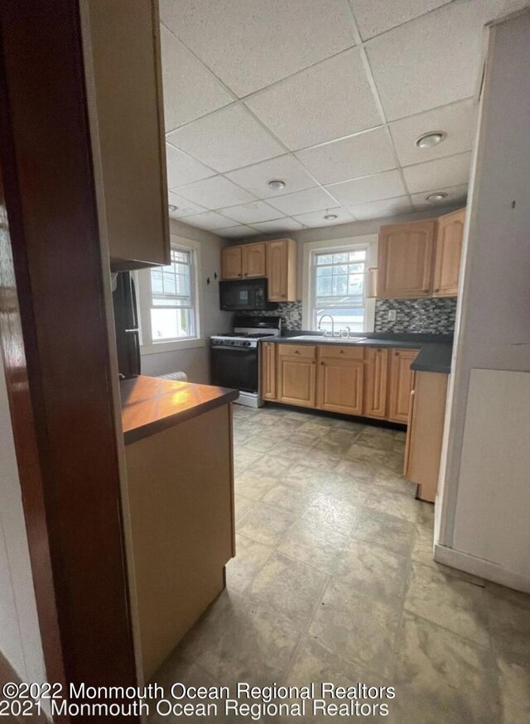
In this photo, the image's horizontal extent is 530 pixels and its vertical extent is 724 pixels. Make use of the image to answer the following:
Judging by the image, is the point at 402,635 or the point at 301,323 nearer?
the point at 402,635

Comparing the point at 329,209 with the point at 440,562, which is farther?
the point at 329,209

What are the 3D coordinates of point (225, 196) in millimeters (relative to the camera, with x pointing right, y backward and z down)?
(-375, -2844, -1579)

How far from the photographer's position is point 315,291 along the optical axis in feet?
13.3

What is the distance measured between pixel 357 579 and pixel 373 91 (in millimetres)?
2394

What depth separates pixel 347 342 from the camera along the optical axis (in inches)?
129

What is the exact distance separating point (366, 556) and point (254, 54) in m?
2.43

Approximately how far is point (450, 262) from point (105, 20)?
2.94 m

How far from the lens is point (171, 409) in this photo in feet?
3.32

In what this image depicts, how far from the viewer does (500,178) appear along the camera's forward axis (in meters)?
1.17

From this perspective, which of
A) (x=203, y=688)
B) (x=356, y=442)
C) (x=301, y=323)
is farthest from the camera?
(x=301, y=323)

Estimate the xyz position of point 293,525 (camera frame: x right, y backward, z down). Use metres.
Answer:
(0.17, -1.78, 0.98)

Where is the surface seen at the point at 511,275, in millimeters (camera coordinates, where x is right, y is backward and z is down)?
(996, -1206, -352)

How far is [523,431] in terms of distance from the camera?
1.27 m

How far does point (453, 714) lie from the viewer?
0.93 metres

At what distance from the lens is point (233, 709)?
959mm

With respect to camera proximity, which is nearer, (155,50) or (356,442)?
(155,50)

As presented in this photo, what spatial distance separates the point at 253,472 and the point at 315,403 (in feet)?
4.65

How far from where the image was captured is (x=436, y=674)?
3.38ft

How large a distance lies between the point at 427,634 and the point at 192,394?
1.31 meters

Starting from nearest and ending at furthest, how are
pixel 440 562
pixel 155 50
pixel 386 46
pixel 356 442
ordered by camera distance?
1. pixel 155 50
2. pixel 386 46
3. pixel 440 562
4. pixel 356 442

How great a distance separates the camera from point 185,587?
1.13 meters

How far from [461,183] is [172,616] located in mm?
3488
